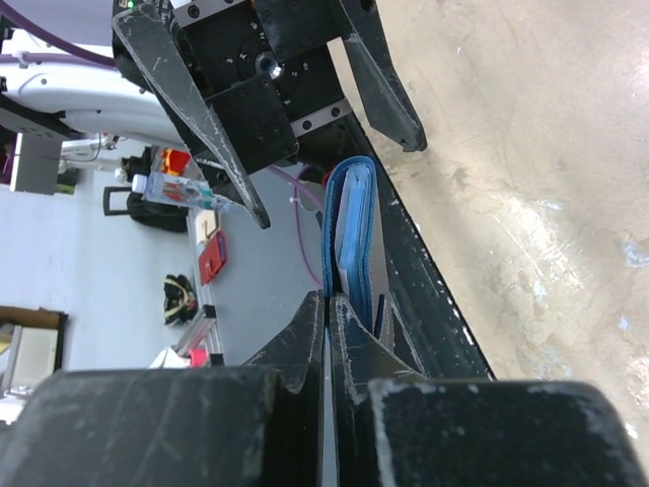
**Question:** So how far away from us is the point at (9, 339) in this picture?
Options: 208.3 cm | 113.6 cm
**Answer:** 208.3 cm

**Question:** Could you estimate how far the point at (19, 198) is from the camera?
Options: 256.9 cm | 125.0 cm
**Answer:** 256.9 cm

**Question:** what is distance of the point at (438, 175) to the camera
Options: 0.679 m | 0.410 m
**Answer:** 0.410 m

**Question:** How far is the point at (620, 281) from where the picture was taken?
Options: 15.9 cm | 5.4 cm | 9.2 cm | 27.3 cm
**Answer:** 27.3 cm

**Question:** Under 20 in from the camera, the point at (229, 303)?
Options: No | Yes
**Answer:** No

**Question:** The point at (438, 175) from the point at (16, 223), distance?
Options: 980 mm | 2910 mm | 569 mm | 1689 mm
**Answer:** 2910 mm

